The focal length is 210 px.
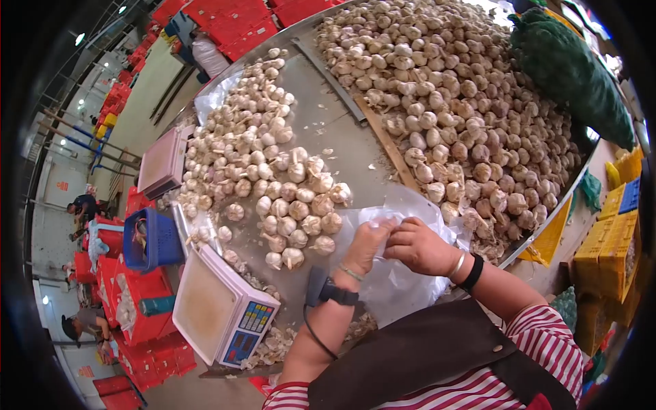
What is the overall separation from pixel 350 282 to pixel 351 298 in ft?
0.097

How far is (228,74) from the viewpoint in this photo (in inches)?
29.54

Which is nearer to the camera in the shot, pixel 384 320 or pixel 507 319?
pixel 507 319

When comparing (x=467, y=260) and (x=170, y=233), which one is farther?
(x=170, y=233)

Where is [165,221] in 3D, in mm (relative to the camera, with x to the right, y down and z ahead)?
(-642, 54, 598)

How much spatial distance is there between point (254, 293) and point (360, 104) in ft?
2.023

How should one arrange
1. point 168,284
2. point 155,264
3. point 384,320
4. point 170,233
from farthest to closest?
point 168,284
point 170,233
point 155,264
point 384,320

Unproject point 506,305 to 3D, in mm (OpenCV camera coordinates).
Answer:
(294, 171, 239)

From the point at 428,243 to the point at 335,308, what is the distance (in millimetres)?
186

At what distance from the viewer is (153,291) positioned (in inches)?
29.68

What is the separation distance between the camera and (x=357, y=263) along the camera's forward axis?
1.142 feet

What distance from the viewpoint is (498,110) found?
16.95 inches

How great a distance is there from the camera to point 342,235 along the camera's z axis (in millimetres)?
515

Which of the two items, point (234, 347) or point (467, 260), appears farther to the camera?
point (234, 347)

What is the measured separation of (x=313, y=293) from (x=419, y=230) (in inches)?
8.08

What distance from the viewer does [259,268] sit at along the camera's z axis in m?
0.582

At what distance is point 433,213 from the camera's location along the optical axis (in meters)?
0.398

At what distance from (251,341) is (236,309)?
0.142 metres

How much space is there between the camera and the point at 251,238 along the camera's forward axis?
607 mm

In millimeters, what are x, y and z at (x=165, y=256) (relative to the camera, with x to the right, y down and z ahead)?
(-634, 183, 570)

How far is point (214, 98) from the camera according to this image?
2.352 ft

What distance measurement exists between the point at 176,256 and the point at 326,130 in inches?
29.44

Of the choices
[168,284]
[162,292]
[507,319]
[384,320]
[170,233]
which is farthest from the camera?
[168,284]
